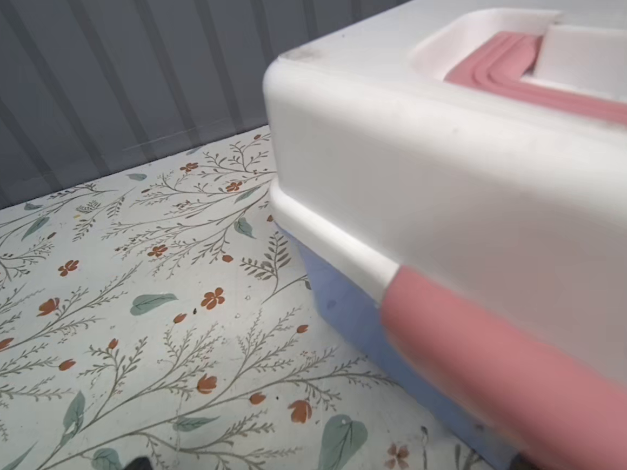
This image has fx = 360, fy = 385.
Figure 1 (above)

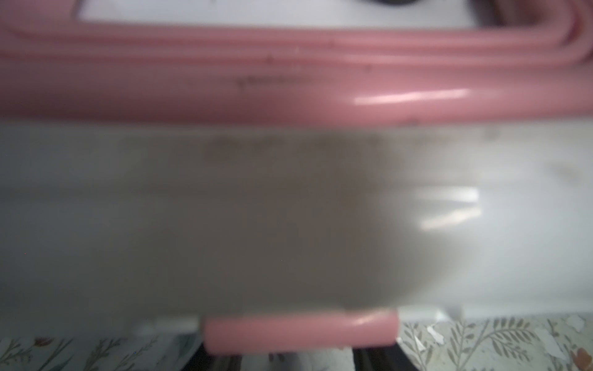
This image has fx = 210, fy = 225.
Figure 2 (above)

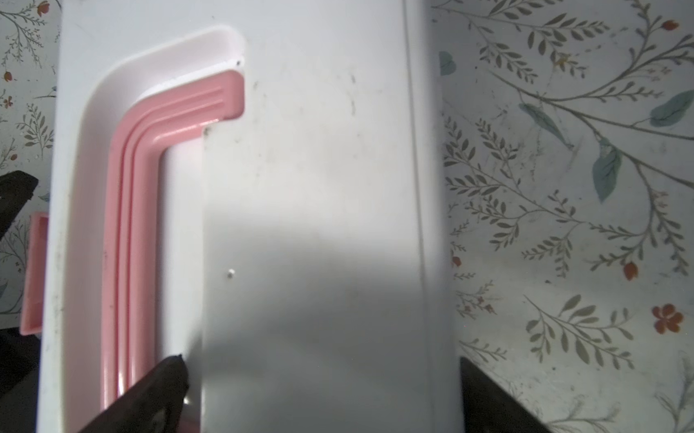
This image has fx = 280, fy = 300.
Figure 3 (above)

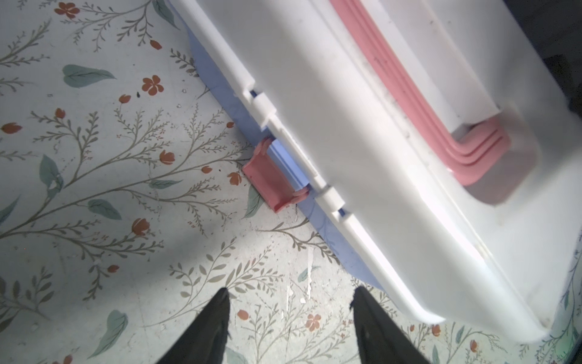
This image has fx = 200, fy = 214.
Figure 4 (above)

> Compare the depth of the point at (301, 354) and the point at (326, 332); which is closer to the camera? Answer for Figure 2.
The point at (326, 332).
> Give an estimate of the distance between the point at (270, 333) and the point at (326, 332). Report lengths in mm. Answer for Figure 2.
About 14 mm.
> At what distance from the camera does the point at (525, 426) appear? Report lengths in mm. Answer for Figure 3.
About 70 mm.
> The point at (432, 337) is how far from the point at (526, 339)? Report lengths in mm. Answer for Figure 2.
About 57 mm.
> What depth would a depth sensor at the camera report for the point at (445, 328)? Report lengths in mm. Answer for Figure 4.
About 222 mm.
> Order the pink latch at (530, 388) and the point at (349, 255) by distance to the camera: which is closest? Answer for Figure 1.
The pink latch at (530, 388).
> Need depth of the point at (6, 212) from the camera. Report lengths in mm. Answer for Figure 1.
About 393 mm.
